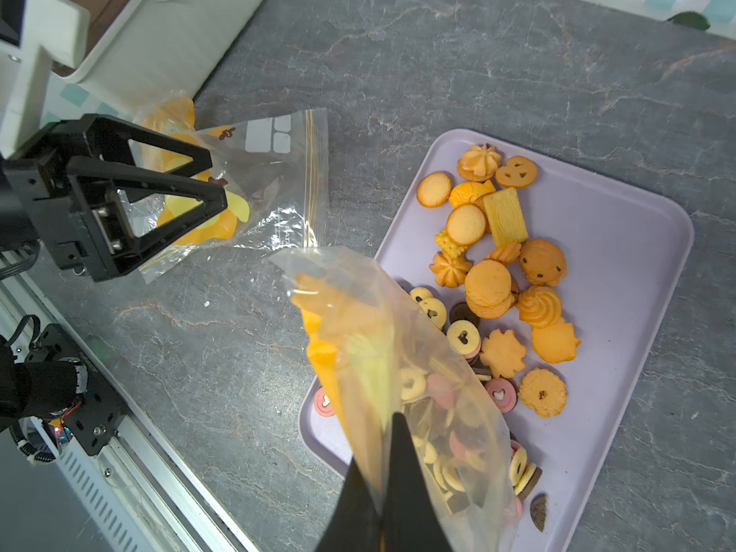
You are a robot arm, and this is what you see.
<question>How much distance separates the camera from the tray located at x=638, y=267? Use cm. No need to be exact. Format: JSON</question>
<answer>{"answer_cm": 30}</answer>
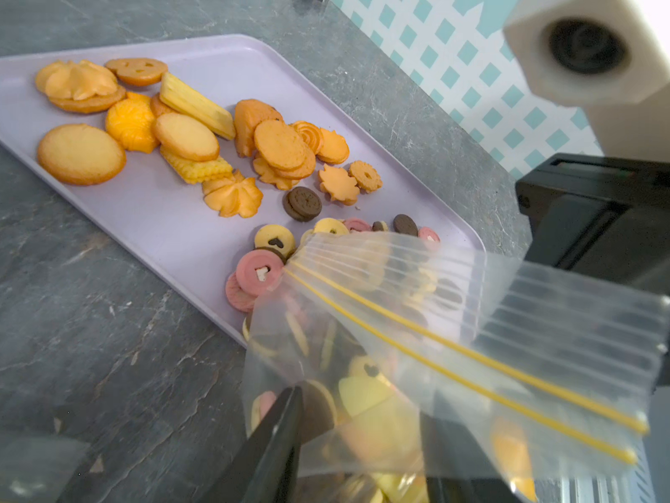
<question>How much distance separates the camera from point x=189, y=137? Use cm. No need to be exact. Format: JSON</question>
<answer>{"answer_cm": 21}</answer>
